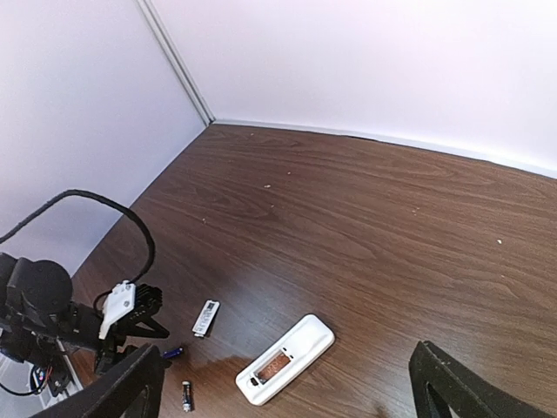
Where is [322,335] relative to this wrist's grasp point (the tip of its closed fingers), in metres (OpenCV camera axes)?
(0.046, 0.098, 0.234)

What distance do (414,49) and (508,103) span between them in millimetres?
184

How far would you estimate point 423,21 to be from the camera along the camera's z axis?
0.364m

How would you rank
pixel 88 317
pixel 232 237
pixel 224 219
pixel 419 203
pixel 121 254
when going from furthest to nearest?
pixel 121 254
pixel 224 219
pixel 232 237
pixel 419 203
pixel 88 317

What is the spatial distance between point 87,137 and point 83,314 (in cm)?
50.8

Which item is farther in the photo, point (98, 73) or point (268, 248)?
point (98, 73)

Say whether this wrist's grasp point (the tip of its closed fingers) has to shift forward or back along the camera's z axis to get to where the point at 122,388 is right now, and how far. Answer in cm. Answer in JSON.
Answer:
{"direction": "back", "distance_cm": 2.9}

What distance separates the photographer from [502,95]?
0.366m

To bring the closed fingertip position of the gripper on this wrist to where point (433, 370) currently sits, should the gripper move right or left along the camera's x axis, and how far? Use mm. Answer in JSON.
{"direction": "right", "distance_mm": 47}

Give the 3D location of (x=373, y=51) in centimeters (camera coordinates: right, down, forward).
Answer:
(16.2, -27.5, 45.8)

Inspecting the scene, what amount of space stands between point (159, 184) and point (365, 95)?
53.6 centimetres

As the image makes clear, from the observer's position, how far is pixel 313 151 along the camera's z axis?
59.3cm

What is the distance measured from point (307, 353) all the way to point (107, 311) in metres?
0.250

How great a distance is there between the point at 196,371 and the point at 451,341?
1.099ft

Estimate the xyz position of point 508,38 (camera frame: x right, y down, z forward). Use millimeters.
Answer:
(335, -249, 297)

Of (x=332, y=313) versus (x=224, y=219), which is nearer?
(x=332, y=313)

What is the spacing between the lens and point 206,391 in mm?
334

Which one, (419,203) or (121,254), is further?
(121,254)

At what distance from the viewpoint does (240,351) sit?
1.188 feet

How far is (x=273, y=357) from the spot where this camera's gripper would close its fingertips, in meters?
0.267

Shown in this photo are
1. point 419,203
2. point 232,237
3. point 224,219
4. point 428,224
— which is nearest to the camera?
point 428,224

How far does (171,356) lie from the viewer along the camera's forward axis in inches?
15.01

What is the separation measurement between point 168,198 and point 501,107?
708 millimetres

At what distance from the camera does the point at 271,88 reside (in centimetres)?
66.4

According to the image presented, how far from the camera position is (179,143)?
84.5cm

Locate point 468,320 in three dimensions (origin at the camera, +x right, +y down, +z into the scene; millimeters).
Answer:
(222, 136, 287)

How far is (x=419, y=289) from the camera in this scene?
13.32 inches
